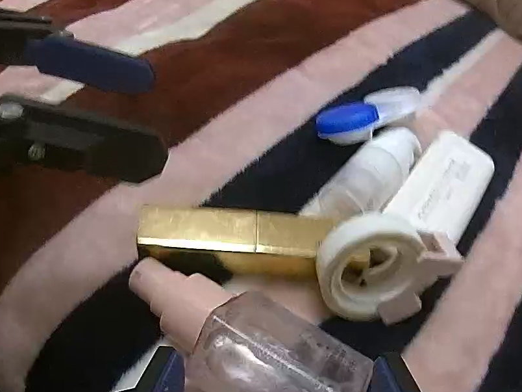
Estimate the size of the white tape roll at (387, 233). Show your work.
True size ~ 4.0 cm
Edges: (321, 292), (419, 234)
Size in the image = sqrt((419 - 321)**2 + (292 - 234)**2) = 114 px
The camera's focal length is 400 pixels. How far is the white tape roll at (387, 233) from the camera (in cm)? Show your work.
Distance = focal length * true size / size in the image = 400 * 4.0 / 114 = 14.0 cm
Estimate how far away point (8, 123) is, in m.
0.08
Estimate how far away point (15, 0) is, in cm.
25.1
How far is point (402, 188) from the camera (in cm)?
16.5
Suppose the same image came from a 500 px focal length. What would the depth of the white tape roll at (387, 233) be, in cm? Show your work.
Distance = focal length * true size / size in the image = 500 * 4.0 / 114 = 17.5 cm
